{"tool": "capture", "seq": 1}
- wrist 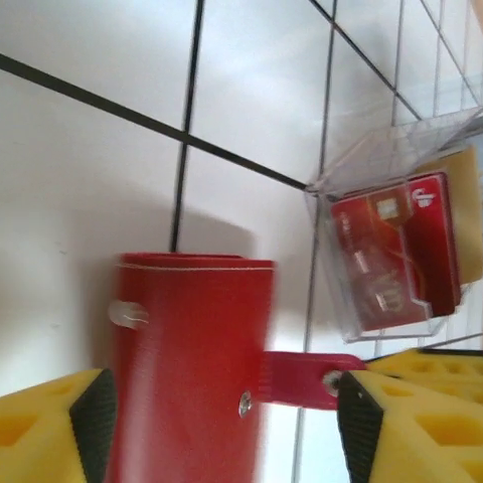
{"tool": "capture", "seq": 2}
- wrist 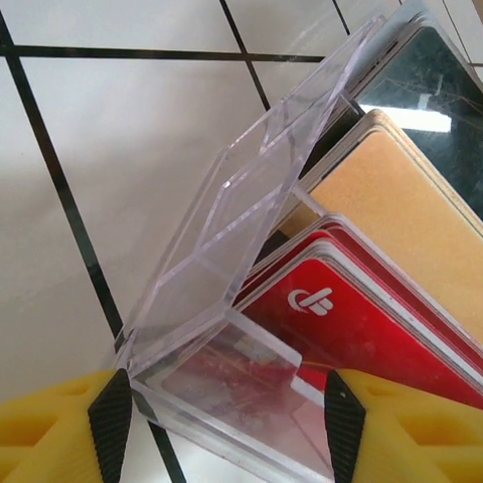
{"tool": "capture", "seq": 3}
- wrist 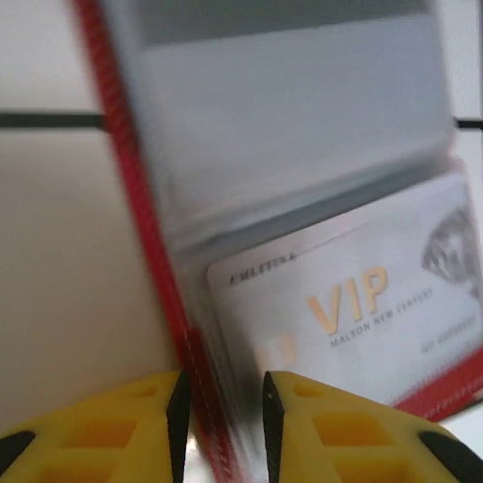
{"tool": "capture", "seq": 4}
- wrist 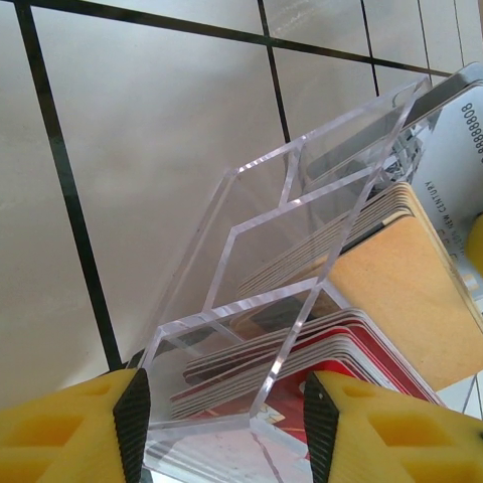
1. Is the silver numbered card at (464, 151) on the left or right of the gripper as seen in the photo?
Right
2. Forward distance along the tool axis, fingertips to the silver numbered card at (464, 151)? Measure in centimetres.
About 4.2 cm
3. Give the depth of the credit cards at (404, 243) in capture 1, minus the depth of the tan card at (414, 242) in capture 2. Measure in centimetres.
10.2 cm
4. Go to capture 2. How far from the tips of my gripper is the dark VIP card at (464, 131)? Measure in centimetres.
About 10.2 cm
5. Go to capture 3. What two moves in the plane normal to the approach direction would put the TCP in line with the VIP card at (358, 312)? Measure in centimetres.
3.8 cm to the right and 0.4 cm up
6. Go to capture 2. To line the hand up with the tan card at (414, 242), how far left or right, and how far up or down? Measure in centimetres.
5.2 cm to the right and 2.4 cm up
